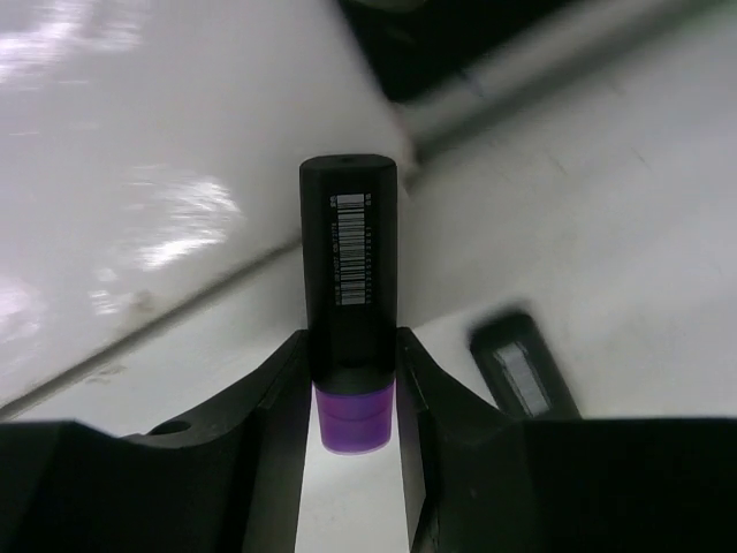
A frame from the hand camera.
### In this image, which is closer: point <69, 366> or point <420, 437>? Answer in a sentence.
Point <420, 437> is closest.

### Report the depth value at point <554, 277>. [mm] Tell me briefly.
Somewhere near 152mm.

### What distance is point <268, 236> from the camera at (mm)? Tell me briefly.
About 129mm.

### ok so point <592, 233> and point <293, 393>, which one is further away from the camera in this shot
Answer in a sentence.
Point <592, 233> sits farther back.

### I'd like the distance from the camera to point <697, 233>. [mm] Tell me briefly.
Roughly 150mm from the viewpoint.

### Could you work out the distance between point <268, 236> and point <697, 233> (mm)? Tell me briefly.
Just about 140mm.

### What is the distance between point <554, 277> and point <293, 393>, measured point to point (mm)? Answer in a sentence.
My estimate is 101mm.

